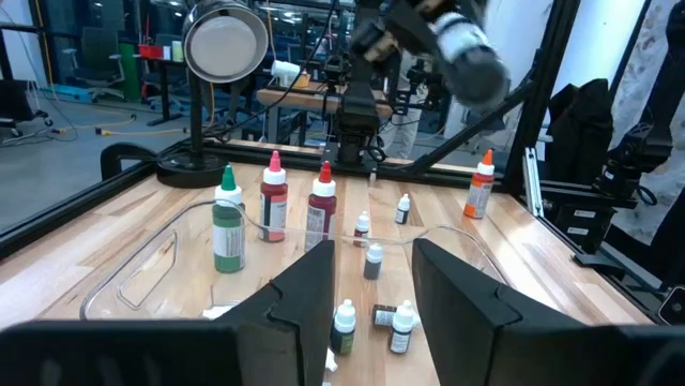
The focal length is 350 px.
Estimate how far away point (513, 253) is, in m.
0.52
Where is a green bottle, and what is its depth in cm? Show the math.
Location: (227, 218)
Edge pixels: (228, 165), (228, 272)
Apparent size = 272 − 165 = 107 px
Actual size ≈ 12.2 cm
Depth = focal length × actual size / apparent size = 350 × 12.2 / 107 = 39.9 cm
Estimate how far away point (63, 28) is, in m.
3.83
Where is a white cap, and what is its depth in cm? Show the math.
Location: (346, 321)
Edge pixels: (344, 299), (344, 332)
Apparent size = 332 − 299 = 33 px
Actual size ≈ 2.7 cm
Depth = focal length × actual size / apparent size = 350 × 2.7 / 33 = 28.6 cm
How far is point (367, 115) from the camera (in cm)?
70.7
